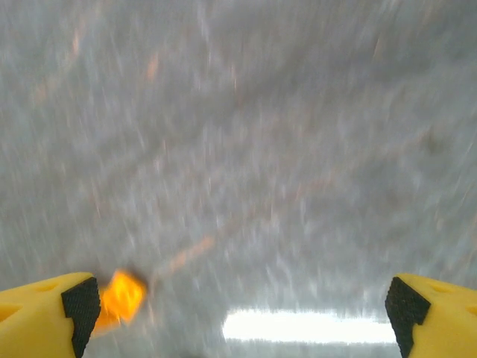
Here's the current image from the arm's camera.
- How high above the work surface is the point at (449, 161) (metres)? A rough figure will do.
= 0.00
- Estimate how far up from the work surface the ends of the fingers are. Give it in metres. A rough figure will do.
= 0.13
